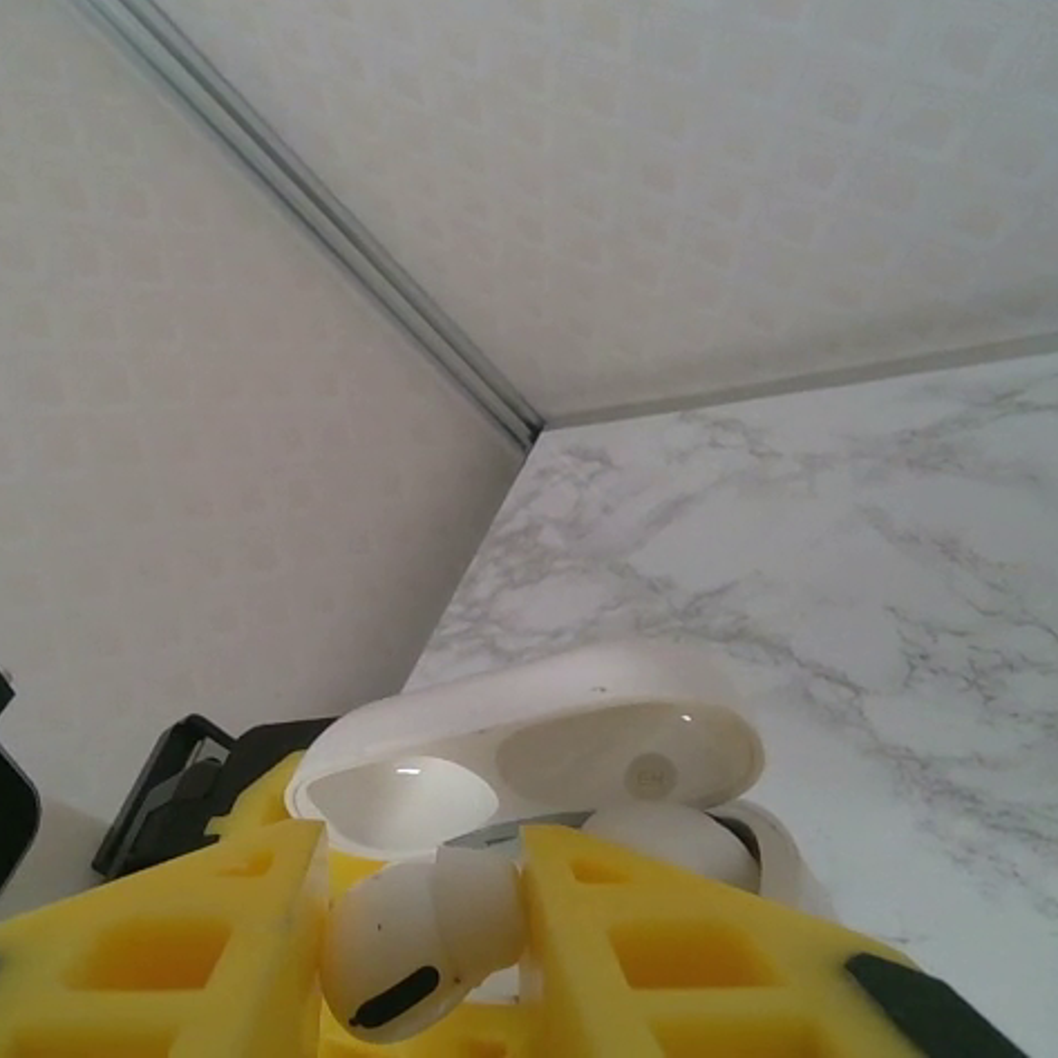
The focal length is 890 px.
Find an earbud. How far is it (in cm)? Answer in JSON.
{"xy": [397, 936], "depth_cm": 8.5}
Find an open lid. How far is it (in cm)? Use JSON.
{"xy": [551, 748], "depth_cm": 9.8}
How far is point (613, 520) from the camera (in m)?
0.721
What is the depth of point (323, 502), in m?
0.816
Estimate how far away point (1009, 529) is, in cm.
47.4
